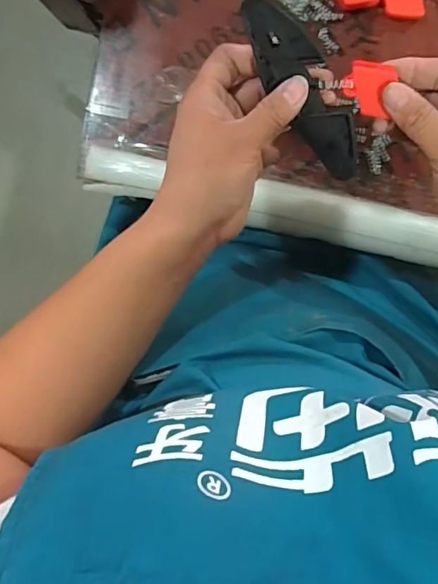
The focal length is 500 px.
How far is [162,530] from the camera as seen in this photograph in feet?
0.56

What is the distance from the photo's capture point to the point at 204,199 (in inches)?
11.50

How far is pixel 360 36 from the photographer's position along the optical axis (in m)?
0.42

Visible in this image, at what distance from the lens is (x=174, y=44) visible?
44.9cm

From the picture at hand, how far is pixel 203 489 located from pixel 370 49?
390mm

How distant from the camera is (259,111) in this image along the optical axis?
301mm

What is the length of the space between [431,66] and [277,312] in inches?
7.62

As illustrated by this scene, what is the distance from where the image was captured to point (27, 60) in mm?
1227

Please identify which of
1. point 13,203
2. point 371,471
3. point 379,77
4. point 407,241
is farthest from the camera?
point 13,203

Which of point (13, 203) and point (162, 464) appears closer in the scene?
point (162, 464)

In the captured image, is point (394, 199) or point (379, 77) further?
point (394, 199)

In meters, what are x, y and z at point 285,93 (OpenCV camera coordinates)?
(0.041, -0.122, 0.303)

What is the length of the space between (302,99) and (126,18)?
0.768 feet

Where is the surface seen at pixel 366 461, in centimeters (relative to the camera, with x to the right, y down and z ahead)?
(5.7, 6.5, 19.1)

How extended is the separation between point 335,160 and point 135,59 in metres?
0.23

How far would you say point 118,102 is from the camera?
455 millimetres

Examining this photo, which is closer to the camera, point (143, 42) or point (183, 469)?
point (183, 469)

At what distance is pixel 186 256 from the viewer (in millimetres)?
314

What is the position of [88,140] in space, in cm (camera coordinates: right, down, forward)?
(-11.4, -13.5, 45.7)

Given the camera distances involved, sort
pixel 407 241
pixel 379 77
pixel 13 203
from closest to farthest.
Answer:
pixel 379 77
pixel 407 241
pixel 13 203

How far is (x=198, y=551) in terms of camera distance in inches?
6.43

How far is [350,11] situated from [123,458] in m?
0.41

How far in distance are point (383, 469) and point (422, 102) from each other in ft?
0.71
